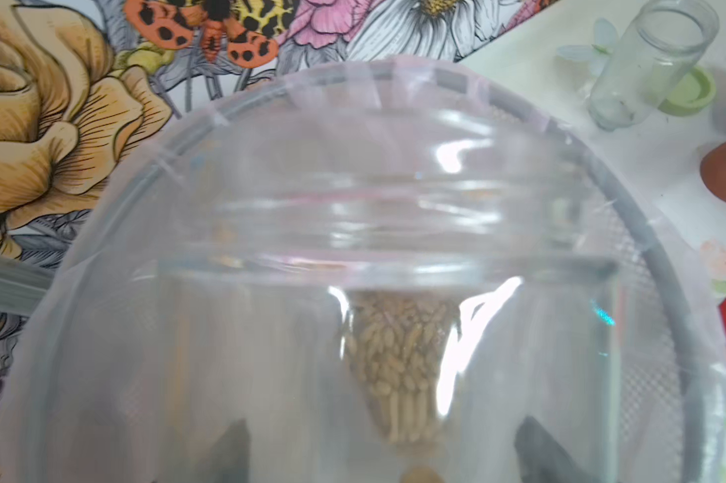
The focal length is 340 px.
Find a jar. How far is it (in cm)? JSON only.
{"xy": [667, 38], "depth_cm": 37.7}
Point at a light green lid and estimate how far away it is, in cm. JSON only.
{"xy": [693, 94], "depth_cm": 47.3}
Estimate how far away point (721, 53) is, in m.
0.499
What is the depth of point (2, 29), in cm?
24.5
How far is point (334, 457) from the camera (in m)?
0.120
